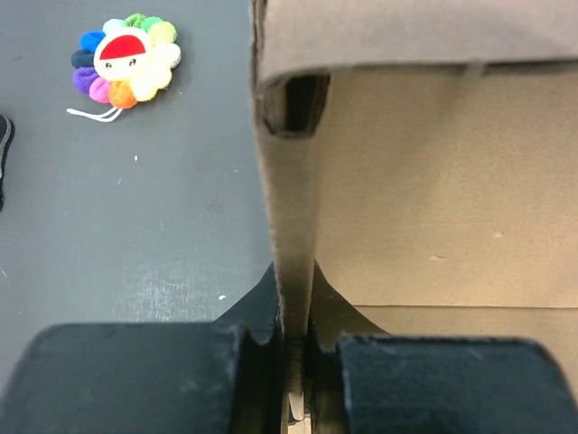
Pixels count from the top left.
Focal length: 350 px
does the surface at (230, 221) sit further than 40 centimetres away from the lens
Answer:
no
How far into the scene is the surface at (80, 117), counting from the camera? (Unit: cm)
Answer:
23.6 centimetres
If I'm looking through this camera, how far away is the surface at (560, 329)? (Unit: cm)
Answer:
19.0 centimetres
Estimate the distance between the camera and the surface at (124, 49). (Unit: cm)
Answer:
22.0 centimetres
